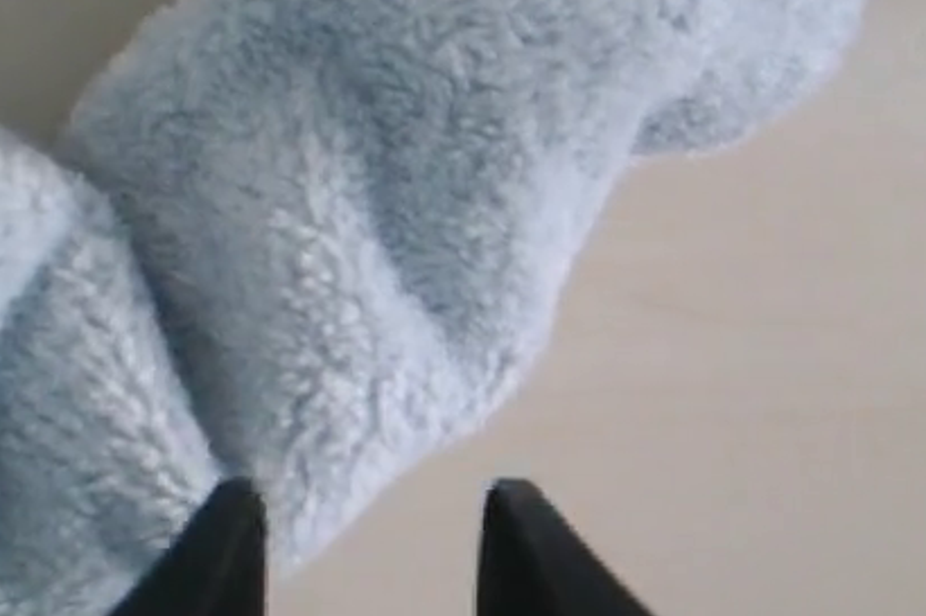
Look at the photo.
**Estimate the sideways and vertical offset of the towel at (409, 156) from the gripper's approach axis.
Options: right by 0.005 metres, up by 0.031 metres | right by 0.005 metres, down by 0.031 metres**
right by 0.005 metres, up by 0.031 metres

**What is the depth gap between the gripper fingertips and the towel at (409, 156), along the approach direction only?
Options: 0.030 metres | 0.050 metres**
0.050 metres

